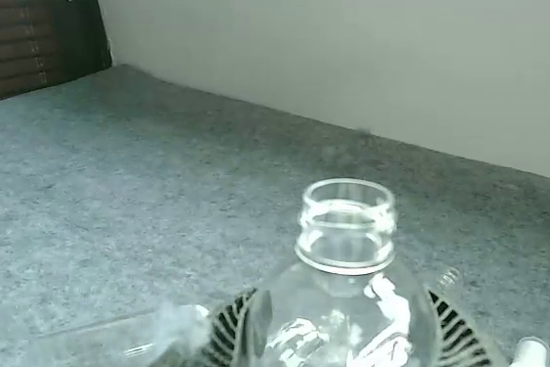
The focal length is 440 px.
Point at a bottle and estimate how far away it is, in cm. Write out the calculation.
Pixel: (343, 338)
Opposite edges: (249, 311), (434, 315)
Apparent span = √((434 - 249)² + (315 - 311)²) = 185 px
Real span ≈ 4.4 cm
Depth = focal length × real span / apparent span = 440 × 4.4 / 185 = 10.5 cm
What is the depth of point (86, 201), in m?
0.396
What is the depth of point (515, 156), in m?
0.445
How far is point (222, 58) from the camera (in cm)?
59.2
